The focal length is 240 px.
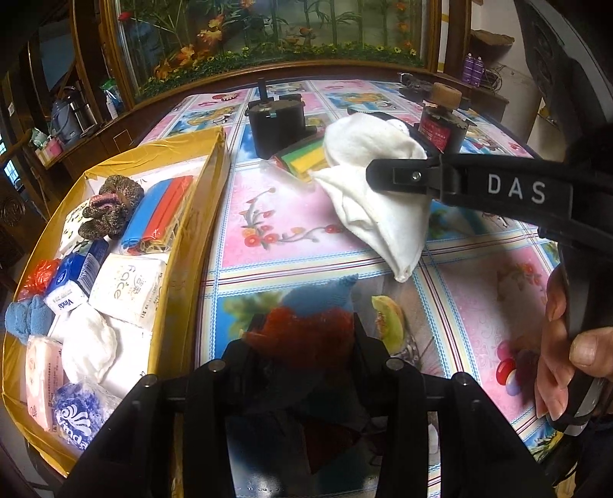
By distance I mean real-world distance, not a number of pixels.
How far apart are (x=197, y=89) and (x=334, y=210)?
4.220 ft

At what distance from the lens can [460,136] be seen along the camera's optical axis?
0.20 m

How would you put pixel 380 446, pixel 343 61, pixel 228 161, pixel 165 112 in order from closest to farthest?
pixel 380 446, pixel 228 161, pixel 165 112, pixel 343 61

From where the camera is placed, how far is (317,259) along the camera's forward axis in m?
0.16

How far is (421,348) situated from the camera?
11.6cm

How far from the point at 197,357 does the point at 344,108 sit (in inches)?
15.83

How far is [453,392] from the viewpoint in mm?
60

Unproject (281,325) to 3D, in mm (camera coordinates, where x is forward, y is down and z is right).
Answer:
(103, 30, -11)

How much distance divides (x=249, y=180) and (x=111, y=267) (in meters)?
0.15

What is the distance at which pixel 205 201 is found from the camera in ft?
0.53

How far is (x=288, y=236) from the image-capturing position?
0.17m

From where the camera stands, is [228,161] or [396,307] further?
[228,161]

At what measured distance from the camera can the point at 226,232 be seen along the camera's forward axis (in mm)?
179

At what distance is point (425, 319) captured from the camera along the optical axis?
0.13 metres

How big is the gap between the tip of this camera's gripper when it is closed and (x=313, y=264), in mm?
40

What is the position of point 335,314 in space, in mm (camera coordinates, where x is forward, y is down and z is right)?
(107, 26, 14)

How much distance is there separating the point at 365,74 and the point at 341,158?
1309 millimetres

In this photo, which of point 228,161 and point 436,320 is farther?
point 228,161

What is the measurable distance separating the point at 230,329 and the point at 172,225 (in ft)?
0.32

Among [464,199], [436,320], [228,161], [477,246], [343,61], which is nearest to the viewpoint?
[464,199]

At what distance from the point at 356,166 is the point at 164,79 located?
1446 mm

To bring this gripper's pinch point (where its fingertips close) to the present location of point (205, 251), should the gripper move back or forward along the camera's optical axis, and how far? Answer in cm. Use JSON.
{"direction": "forward", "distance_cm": 3.4}

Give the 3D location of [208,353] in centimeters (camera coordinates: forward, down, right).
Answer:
(12.2, 5.6, -5.7)

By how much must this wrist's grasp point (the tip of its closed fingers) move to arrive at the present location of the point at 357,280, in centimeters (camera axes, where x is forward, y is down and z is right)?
(1.6, -2.0, 3.3)

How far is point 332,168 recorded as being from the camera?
0.444 feet

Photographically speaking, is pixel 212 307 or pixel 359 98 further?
pixel 359 98

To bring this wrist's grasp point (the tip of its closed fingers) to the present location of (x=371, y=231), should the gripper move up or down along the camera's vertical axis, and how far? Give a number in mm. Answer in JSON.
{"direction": "up", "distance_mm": 51}
